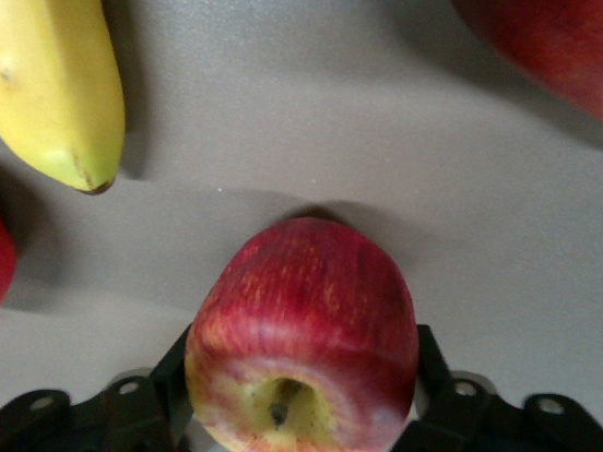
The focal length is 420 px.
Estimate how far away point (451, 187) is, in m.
0.150
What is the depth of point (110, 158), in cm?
13.8
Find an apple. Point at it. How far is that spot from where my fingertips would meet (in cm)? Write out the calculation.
Where the fingertips would meet: pixel (309, 354), depth: about 16.4 cm
Apple: pixel (302, 358), depth: about 10.8 cm
Ahead = object depth - fingertip depth = 10.8 - 16.4 = -5.6 cm
Right of the fingertips: about 0.2 cm
Down from the fingertips: about -2.0 cm
Total distance = sqrt(ahead^2 + right^2 + down^2) = sqrt((-5.6)^2 + 0.2^2 + (-2.0)^2) = 5.9 cm
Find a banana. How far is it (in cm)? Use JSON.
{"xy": [51, 81], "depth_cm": 11.5}
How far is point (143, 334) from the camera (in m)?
0.196
